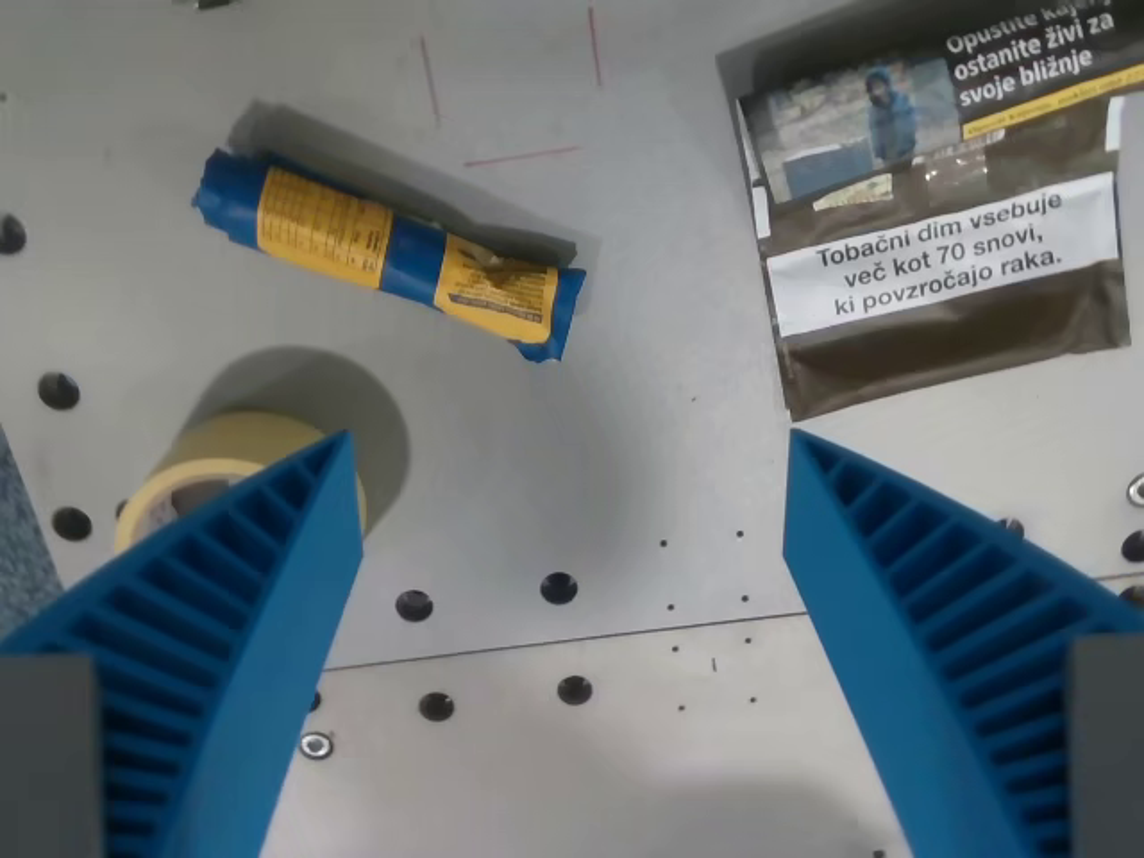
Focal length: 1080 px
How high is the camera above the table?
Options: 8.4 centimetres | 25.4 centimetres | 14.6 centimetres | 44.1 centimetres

44.1 centimetres

